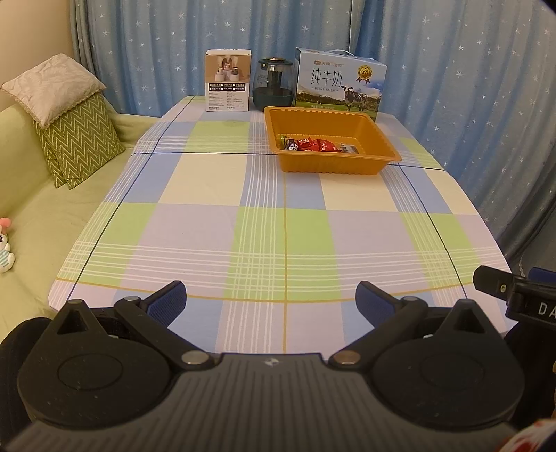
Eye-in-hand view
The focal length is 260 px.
How far is the white box near column 228, row 80 from me, looking through this camera? A rough figure will do. Approx. 0.68 m.
Please tell me whether the orange tray near column 334, row 167 or the checked tablecloth near column 209, row 223 is farther from the camera. The orange tray.
What depth does the camera see the milk carton near column 339, row 83 at? A rough figure will do. Approx. 0.69 m.
